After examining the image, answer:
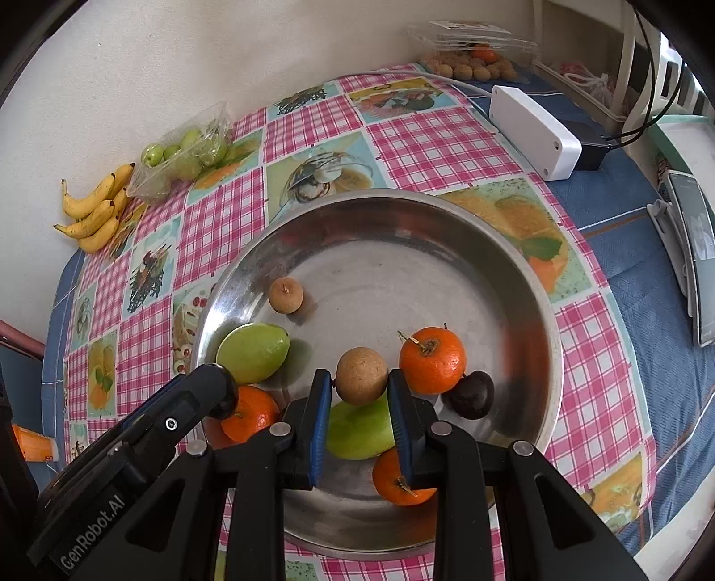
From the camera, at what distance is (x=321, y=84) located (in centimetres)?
33.9

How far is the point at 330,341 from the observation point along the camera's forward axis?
0.18 meters

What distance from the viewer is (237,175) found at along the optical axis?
0.28m

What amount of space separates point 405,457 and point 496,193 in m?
0.21

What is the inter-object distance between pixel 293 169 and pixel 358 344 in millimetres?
200

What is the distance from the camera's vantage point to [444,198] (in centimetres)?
20.2

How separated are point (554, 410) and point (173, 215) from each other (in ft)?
1.43

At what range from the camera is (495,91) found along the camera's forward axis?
19.2 centimetres

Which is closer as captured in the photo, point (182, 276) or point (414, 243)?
point (414, 243)

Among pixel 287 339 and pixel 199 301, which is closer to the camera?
pixel 287 339

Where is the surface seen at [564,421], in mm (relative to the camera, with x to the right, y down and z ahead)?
(132, 72, 126)

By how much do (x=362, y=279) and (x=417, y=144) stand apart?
0.512ft

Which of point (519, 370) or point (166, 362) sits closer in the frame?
point (519, 370)

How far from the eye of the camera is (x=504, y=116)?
0.20 metres

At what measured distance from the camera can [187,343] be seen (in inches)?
8.59

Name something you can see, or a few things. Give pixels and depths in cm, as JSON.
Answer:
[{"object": "dark plum", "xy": [471, 395], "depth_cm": 13.4}, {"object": "round steel tray", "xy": [531, 294], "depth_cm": 13.0}, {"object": "loose longan", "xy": [286, 294], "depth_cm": 18.2}, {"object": "green fruit", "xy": [359, 429], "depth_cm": 13.0}, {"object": "small brown longan", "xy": [361, 376], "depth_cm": 11.3}, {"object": "white box", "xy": [534, 130], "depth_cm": 16.9}]

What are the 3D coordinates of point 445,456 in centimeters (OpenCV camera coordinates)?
(2.6, 4.3, 6.7)

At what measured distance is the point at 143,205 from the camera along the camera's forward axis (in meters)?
0.36
